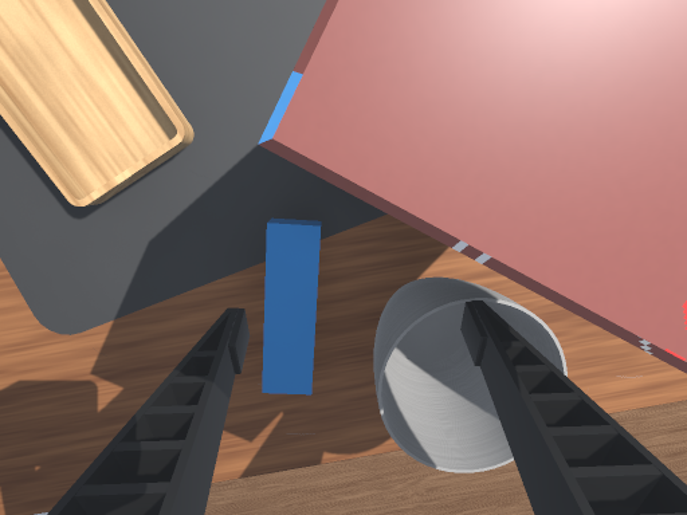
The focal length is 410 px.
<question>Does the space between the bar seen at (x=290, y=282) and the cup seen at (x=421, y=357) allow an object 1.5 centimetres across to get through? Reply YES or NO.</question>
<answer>YES</answer>
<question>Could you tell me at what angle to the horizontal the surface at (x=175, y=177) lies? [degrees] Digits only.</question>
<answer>0</answer>
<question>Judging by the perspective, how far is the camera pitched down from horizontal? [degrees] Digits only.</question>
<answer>78</answer>
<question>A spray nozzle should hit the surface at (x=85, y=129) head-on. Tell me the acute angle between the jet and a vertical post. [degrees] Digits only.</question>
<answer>0</answer>
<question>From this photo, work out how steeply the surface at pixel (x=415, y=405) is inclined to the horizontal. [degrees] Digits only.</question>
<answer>81</answer>
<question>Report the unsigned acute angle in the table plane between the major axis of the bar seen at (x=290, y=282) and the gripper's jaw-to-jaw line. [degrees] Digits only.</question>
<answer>85</answer>
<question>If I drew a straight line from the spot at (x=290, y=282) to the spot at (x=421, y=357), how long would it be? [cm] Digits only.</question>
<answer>8.6</answer>
